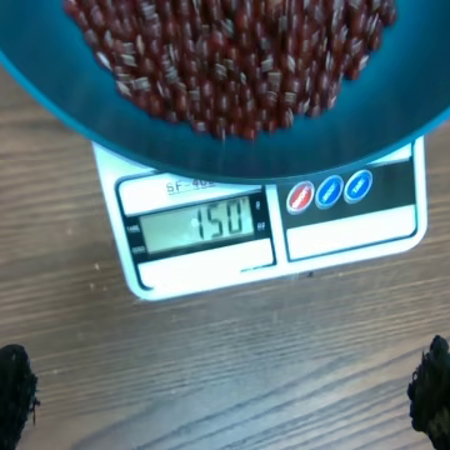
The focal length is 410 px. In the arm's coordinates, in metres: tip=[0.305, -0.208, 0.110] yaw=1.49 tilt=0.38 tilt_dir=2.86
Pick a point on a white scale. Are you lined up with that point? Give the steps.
White scale: at (210, 235)
Where the gripper would land: (213, 275)
Offset right in the image ≈ -0.002 m
Offset up in the image ≈ 0.021 m
Image right, in the arm's axes = (cos(yaw), sin(yaw)) = (cos(1.49), sin(1.49)) = (0.081, 0.997)
Image up, in the arm's axes = (-sin(yaw), cos(yaw)) = (-0.997, 0.081)
Move = offset right × image right + offset up × image up = -0.002 × (0.081, 0.997) + 0.021 × (-0.997, 0.081) = (-0.021, 0.000) m
Goal = tip + move = (0.305, -0.208) + (-0.021, 0.000) = (0.284, -0.208) m
Length of the move = √((-0.021)² + 0.000²) = 0.021 m
Lined up (within 0.02 m)? 0.021 ≥ 0.02, so no
